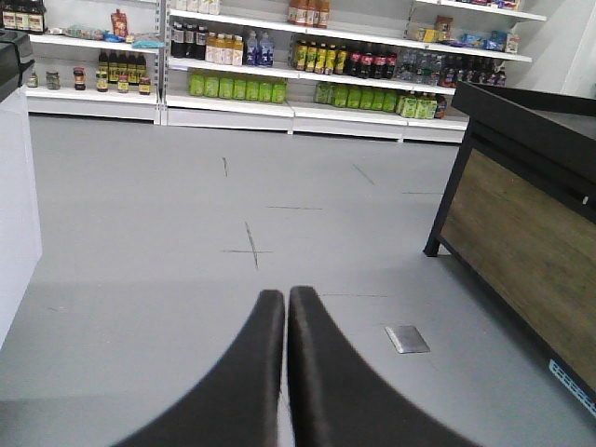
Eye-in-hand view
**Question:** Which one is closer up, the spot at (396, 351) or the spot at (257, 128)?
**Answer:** Pretty sure it's the spot at (396, 351).

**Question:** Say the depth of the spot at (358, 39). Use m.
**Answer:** Roughly 3.45 meters.

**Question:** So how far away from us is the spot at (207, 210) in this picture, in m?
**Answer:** It's 2.11 meters away.

